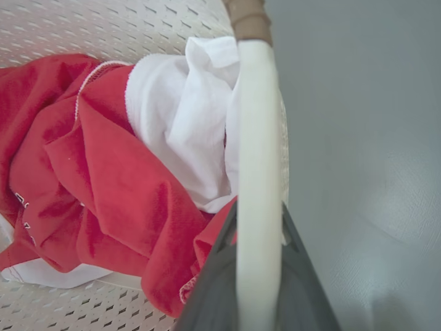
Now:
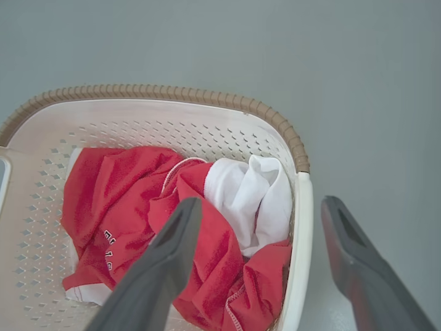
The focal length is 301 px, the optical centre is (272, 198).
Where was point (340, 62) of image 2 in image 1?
out of view
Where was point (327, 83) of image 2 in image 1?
out of view
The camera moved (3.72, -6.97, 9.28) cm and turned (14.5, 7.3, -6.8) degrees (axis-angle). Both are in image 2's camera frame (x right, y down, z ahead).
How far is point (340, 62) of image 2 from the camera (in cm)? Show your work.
In image 1: out of view, so can't triangulate
Depth ~ 35.5 cm
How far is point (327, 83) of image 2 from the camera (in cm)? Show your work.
In image 1: out of view, so can't triangulate
Depth ~ 35.4 cm
